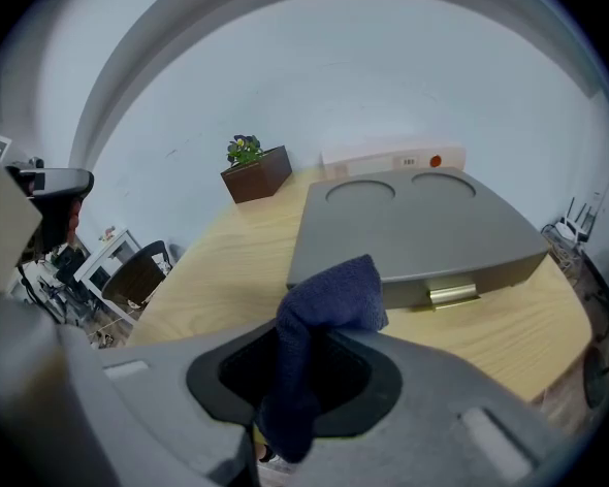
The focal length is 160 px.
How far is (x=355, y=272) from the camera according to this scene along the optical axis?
0.090 m

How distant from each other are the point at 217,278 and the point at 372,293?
0.655 ft

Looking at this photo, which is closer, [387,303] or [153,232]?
[387,303]

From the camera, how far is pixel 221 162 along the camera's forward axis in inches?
20.60

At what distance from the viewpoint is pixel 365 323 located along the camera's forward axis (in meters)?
0.085

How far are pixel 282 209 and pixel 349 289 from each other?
248mm

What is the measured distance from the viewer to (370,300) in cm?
8.4

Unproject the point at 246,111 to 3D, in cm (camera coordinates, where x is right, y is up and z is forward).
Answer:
(-18.8, 43.6, 40.5)

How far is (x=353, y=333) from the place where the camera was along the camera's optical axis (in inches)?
3.13

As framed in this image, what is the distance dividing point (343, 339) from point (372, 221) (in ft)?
0.324

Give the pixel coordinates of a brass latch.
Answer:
(452,291)

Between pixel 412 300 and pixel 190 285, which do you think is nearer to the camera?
pixel 412 300

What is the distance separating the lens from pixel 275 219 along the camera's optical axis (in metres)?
0.285

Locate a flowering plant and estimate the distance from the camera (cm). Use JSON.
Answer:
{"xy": [256, 171], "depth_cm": 34.4}

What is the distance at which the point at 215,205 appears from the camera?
652mm

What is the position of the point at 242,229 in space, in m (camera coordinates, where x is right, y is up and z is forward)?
(-0.121, 0.027, 0.289)

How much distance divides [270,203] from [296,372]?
1.061ft

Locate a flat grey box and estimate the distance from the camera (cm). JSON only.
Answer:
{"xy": [414, 231], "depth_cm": 10.9}

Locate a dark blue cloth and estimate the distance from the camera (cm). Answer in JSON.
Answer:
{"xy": [324, 301], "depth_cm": 9.2}

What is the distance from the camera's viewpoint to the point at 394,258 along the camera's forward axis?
0.319 feet

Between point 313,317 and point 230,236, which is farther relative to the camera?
point 230,236
